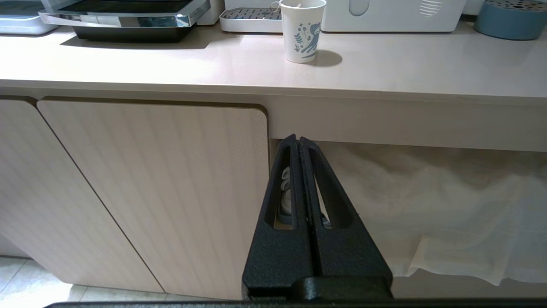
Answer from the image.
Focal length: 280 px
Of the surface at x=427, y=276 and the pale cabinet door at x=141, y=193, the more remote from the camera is the surface at x=427, y=276.
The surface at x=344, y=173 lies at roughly 72 cm from the camera.
